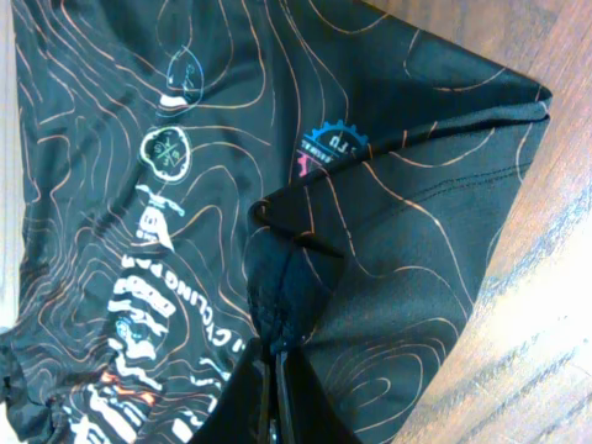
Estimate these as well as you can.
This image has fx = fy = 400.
Roughly how far is the spot at pixel (146, 21) from the spot at pixel (93, 237) in the actual scene?
A: 18.6 centimeters B: 42.9 centimeters C: 28.2 centimeters D: 65.2 centimeters
-> A
Roughly how far is the spot at pixel (587, 322) from the spot at pixel (359, 360) in the actual scene?
A: 9.5 centimeters B: 17.2 centimeters C: 31.1 centimeters
-> A
Roughly how far is the spot at pixel (379, 363) from the spot at pixel (397, 114) in the actual scene?
A: 6.8 centimeters B: 11.8 centimeters
-> B
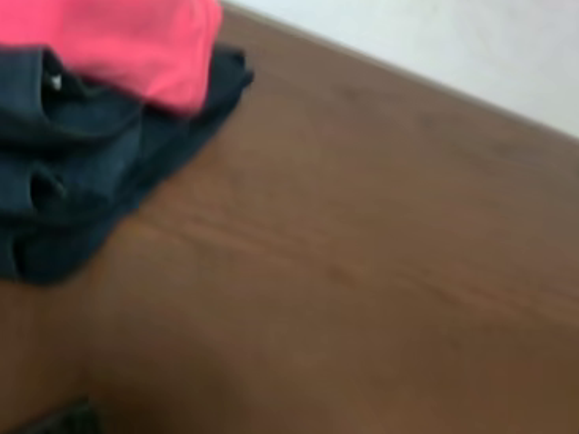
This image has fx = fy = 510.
Roughly how far is the spot at pixel (153, 239) from the spot at pixel (74, 76) in the actual scene?
A: 15.7 centimeters B: 9.7 centimeters C: 6.0 centimeters D: 3.7 centimeters
-> B
Roughly how far is the spot at pixel (530, 314) from the spot at pixel (343, 430) in the actual scene?
A: 9.0 centimeters B: 20.6 centimeters C: 13.6 centimeters D: 5.9 centimeters
-> B
Roughly how far is the spot at pixel (529, 191) from the spot at pixel (330, 160) in the actual scene?
A: 15.4 centimeters B: 24.6 centimeters C: 39.2 centimeters
-> B
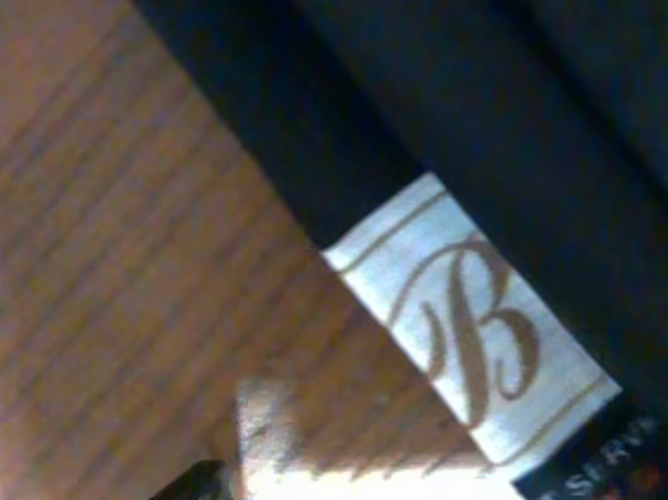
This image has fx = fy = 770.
Roughly how far is the spot at pixel (343, 100) from the spot at pixel (211, 307) in the actual scene?
A: 4.6 centimeters B: 7.3 centimeters C: 2.9 centimeters
-> C
Roughly how far is the spot at pixel (164, 343) from the spot at pixel (121, 189) in the actual scene?
-> 1.9 centimeters
Roughly how far is the spot at pixel (237, 416) from the spot at pixel (128, 79) in the actual scene?
A: 4.2 centimeters B: 1.4 centimeters C: 2.4 centimeters
-> A
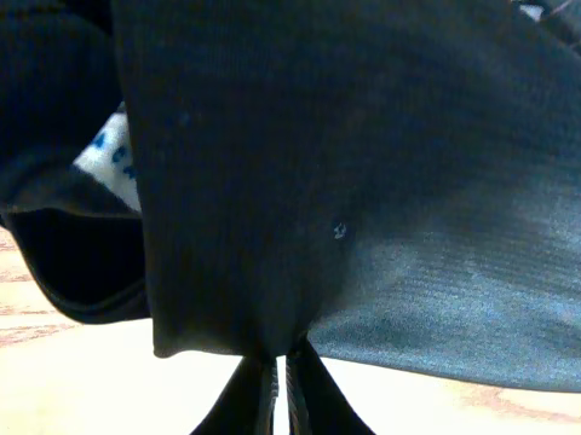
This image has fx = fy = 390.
Roughly how far is the spot at pixel (369, 349) from the spot at pixel (41, 233) in the actual scene?
A: 6.4 centimeters B: 9.0 centimeters
-> B
Roughly how far is the spot at pixel (64, 48) from the spot at pixel (448, 372) in the actual scene?
A: 6.6 centimeters B: 13.2 centimeters
-> B
Roughly how far is the spot at pixel (433, 178) from the spot at pixel (113, 366) in the actual scene?
A: 14.3 centimeters B: 21.0 centimeters C: 9.7 centimeters
-> C
